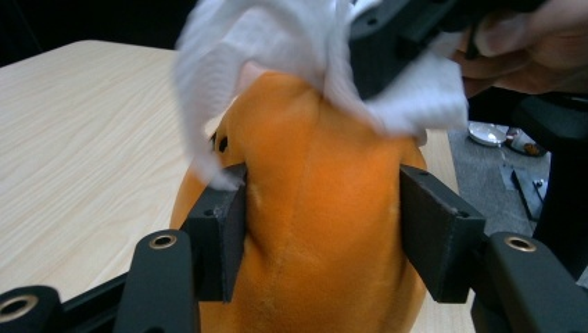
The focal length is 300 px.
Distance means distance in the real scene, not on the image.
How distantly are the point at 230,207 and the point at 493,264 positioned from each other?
5.8 cm

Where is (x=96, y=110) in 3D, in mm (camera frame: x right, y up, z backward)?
(-224, 64, -339)

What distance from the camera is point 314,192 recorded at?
0.08 metres

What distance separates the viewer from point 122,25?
3.613ft

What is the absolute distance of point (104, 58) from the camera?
1.501 ft

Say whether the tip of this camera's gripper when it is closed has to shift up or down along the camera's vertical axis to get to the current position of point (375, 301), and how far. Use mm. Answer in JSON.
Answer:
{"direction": "down", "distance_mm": 30}

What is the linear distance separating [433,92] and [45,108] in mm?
409

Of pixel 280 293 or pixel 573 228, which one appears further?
pixel 573 228

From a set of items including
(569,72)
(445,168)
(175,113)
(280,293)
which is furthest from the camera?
(175,113)

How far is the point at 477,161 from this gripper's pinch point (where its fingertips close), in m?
1.59

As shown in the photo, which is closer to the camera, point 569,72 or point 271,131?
point 271,131

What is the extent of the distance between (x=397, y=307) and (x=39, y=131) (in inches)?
14.63

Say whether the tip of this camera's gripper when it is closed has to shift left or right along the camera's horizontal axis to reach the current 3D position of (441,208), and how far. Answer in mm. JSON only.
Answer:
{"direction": "right", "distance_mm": 25}

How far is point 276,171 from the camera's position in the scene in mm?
86

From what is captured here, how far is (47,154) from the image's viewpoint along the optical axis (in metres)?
0.28

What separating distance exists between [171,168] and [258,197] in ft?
0.68

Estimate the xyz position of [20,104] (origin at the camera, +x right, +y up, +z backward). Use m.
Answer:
(-0.316, 0.072, -0.345)

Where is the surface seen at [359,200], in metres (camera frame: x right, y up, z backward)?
(0.018, -0.009, -0.083)

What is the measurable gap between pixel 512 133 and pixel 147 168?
1811 millimetres

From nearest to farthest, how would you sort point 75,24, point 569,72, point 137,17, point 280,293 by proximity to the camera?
1. point 280,293
2. point 569,72
3. point 137,17
4. point 75,24

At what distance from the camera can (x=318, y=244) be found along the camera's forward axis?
80 mm

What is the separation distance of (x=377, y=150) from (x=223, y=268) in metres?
0.05

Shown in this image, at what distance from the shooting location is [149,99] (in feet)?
1.19

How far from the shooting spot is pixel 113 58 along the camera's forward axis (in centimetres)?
45.8

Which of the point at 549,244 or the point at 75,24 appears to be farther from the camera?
the point at 75,24

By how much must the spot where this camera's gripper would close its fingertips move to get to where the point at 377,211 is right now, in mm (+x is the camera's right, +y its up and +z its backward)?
(14, -5, 30)

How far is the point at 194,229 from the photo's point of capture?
2.63 inches
